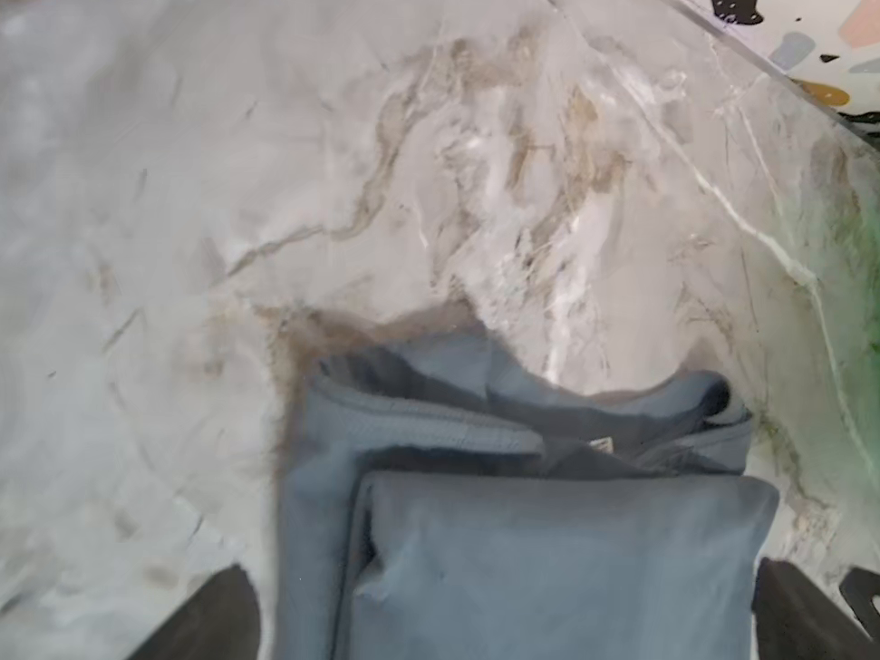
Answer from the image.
How far is the grey cloth @ <517, 576> beyond where the jaws currently end, along the gripper axis?
9.2cm
Does the ray from the fingers go within 5cm of the grey cloth @ <517, 576>? Write 1 for yes and 0 for no.
0
